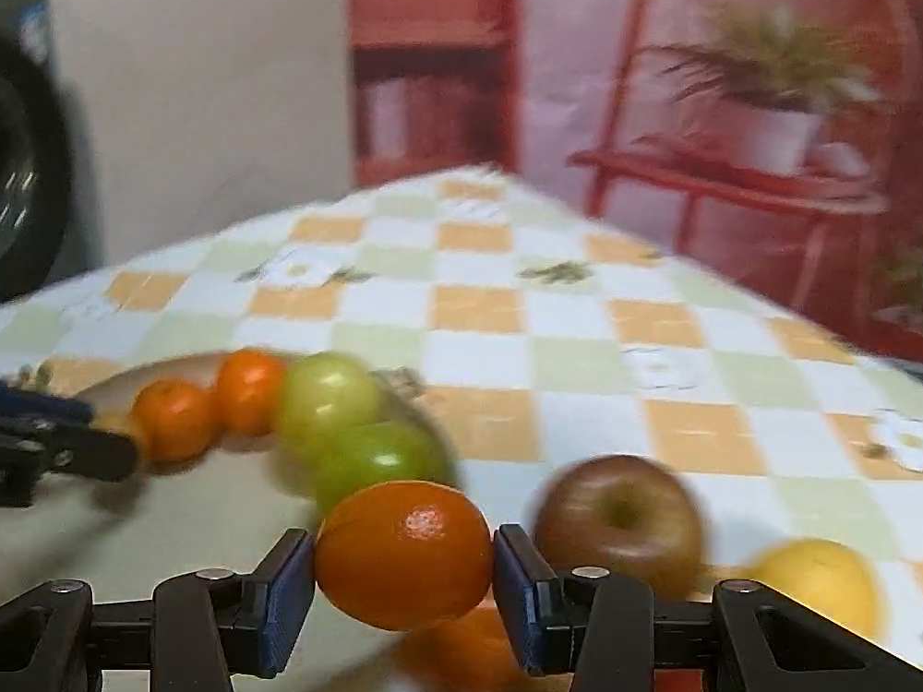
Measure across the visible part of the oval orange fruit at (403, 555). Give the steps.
Actual span ≈ 3.1 cm
Edges: (403, 482), (403, 630)
Span in the image = 630 - 482 = 148 px
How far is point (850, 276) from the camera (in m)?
0.824
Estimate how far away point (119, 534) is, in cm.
25.3
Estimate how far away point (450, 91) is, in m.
0.781
